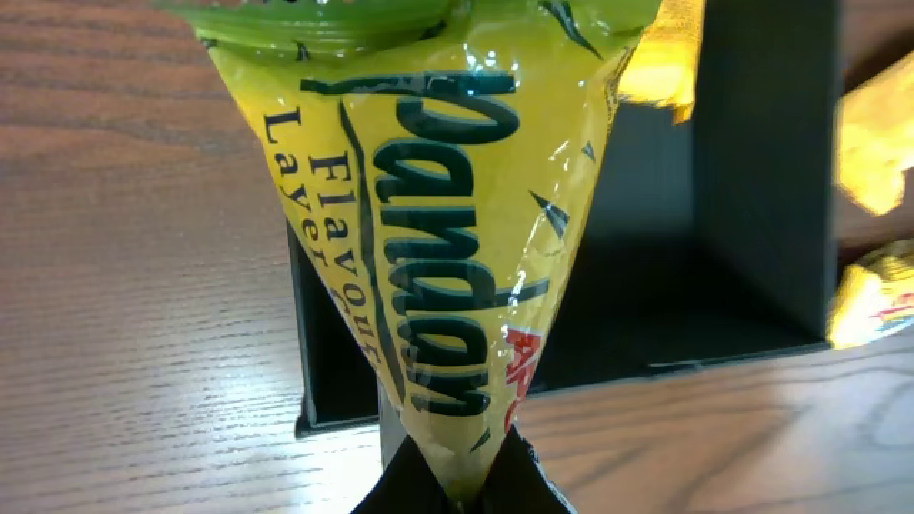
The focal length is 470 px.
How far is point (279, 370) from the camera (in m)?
0.21
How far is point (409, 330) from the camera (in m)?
0.06
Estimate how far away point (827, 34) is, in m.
0.17
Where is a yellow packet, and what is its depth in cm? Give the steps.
Pixel: (877, 106)
Edges: (875, 77), (875, 213)
Apparent span = 213 − 77 = 136 px
True span ≈ 7.1 cm
Distance = focal length × true span ÷ apparent span = 470 × 7.1 ÷ 136 = 24.5 cm
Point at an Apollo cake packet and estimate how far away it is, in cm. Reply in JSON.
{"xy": [426, 106], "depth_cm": 5.5}
